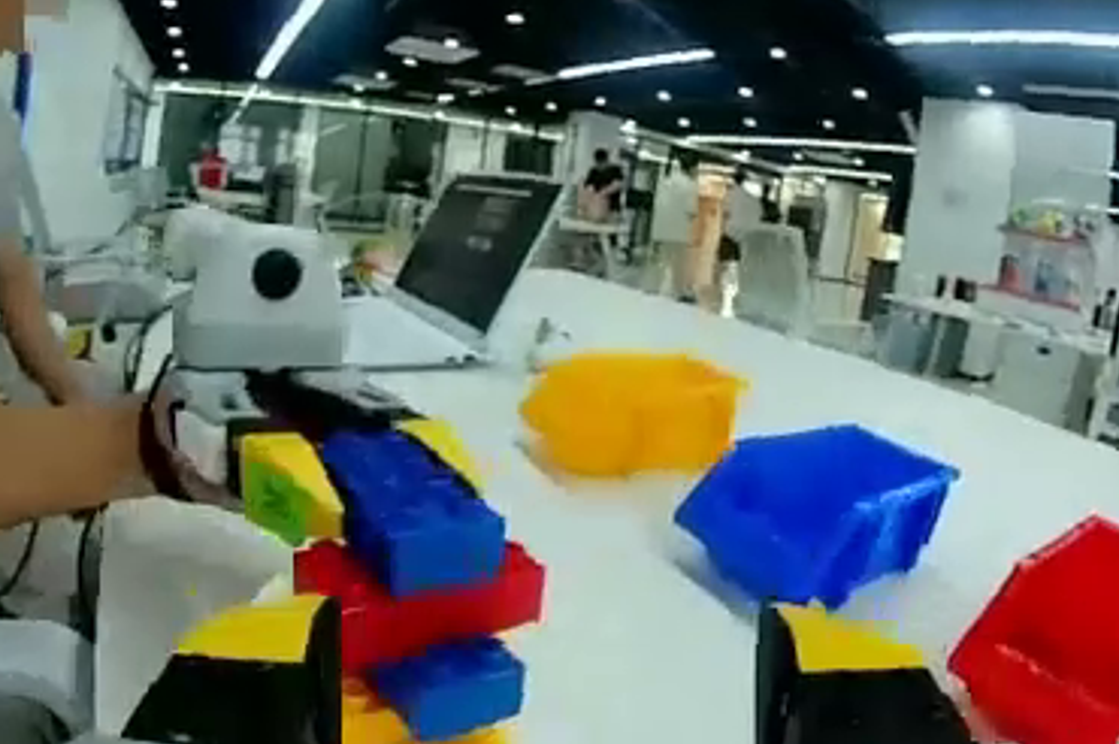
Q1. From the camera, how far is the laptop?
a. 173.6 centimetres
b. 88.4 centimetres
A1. b.

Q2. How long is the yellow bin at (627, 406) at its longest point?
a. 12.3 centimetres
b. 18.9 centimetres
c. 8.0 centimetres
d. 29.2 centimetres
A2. b.

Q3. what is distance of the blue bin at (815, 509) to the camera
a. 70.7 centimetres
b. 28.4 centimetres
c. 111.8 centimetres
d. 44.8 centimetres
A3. d.

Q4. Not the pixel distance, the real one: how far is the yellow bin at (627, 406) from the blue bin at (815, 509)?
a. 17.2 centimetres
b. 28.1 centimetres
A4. a.

